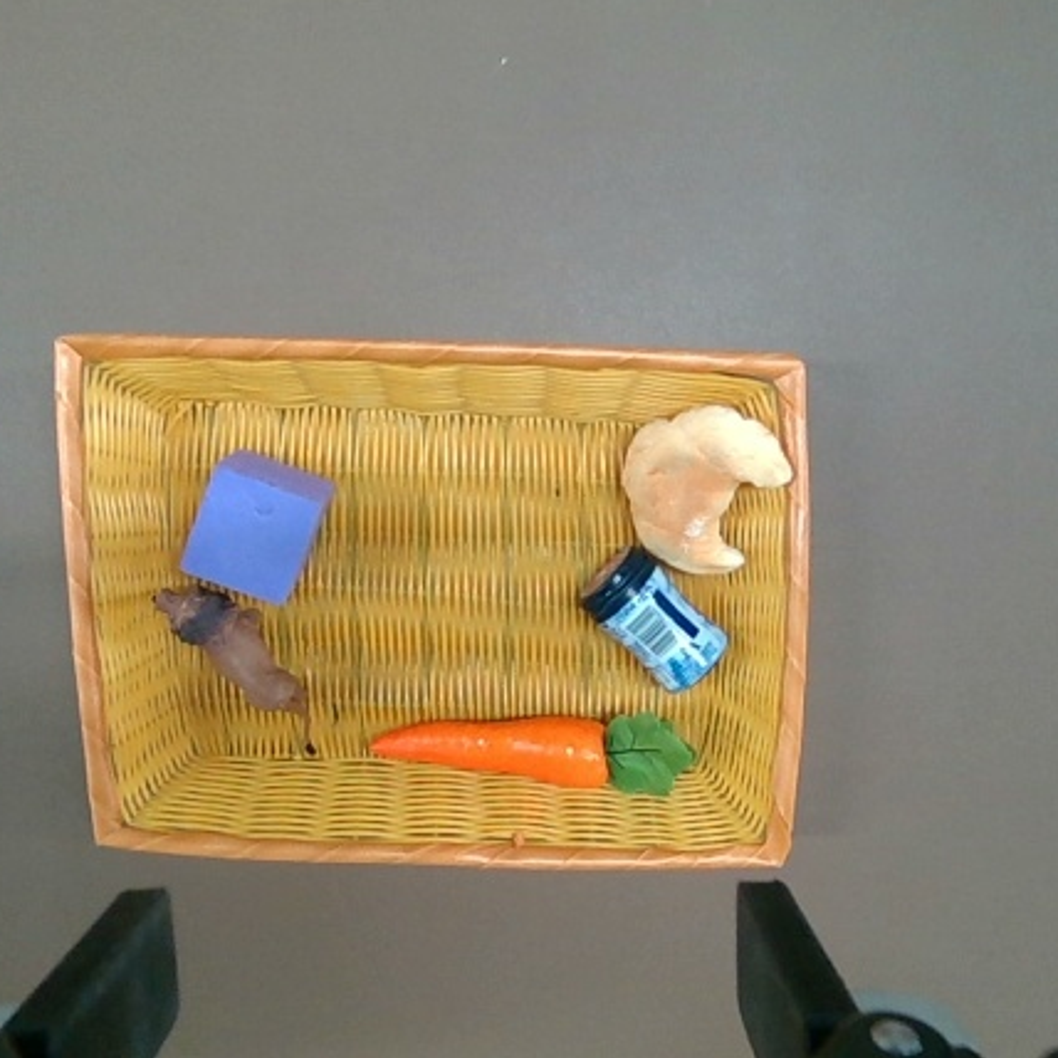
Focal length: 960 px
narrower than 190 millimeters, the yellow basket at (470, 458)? no
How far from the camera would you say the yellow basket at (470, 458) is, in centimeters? approx. 56.6 centimeters
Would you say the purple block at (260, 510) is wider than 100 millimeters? no
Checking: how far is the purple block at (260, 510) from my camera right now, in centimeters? approx. 50.8 centimeters
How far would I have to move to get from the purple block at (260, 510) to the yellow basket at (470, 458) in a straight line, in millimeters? approx. 127 millimeters
